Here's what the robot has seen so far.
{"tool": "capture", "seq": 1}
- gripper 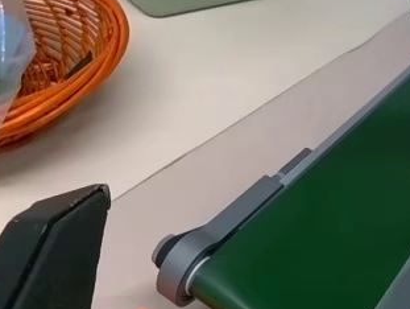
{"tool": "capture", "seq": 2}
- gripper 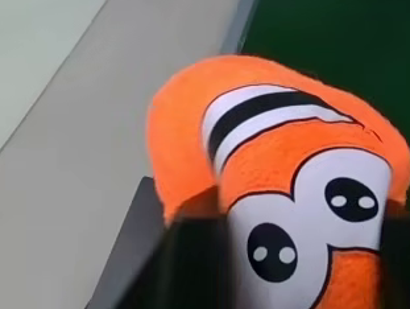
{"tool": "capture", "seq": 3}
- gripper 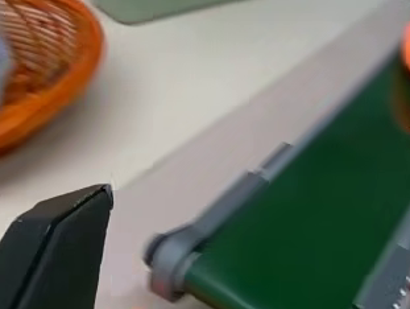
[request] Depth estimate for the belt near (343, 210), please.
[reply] 11.7 in
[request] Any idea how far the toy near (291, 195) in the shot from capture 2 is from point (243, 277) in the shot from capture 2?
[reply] 0.6 in
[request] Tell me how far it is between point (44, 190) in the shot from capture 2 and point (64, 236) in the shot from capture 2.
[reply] 1.1 in
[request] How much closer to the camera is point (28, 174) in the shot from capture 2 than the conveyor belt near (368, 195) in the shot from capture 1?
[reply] 2.5 in
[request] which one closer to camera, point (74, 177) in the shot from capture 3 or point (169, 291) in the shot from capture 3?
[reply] point (169, 291) in the shot from capture 3
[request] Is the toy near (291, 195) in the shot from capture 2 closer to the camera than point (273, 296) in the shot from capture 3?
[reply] yes
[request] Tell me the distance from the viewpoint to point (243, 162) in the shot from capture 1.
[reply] 16.5 in
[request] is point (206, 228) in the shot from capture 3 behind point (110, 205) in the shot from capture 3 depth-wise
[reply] yes
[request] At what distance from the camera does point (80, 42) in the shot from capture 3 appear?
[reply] 17.8 in
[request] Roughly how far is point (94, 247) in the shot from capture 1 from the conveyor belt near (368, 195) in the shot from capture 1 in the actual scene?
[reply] 9.4 in
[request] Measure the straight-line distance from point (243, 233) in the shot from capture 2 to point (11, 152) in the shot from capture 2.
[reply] 7.7 in
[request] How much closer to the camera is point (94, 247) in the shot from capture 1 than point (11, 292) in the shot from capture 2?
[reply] 4.3 in
